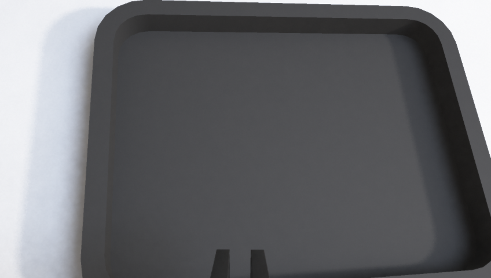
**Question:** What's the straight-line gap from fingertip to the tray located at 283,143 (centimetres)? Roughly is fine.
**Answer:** About 7 cm from the tray located at 283,143.

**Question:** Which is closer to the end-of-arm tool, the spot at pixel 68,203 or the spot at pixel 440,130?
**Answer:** Closest is the spot at pixel 68,203.

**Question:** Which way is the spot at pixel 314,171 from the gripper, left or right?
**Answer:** Right, I think.

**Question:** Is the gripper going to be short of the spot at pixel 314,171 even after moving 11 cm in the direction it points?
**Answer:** no

